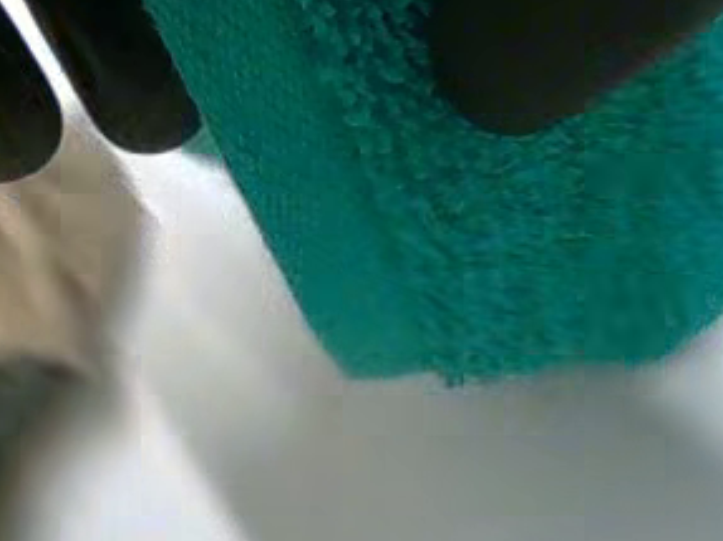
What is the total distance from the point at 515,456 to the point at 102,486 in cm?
10.3

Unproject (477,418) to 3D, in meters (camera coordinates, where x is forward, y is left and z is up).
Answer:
(0.198, -0.022, -0.028)

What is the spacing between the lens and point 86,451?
0.816 feet

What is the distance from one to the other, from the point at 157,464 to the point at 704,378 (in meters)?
0.122

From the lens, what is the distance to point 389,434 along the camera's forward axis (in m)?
0.207

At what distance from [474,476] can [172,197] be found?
143mm

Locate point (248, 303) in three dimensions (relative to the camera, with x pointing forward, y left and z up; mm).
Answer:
(252, 29, -8)

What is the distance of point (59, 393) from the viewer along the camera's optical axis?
255mm

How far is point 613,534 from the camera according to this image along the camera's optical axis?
17.3cm

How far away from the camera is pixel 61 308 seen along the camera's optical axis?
0.219m

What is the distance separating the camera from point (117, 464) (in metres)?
0.240

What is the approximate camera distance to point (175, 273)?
10.73 inches

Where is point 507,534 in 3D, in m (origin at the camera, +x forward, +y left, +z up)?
(0.182, -0.025, -0.046)

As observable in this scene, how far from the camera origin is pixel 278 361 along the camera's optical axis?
0.771 ft

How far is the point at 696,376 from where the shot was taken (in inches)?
7.15
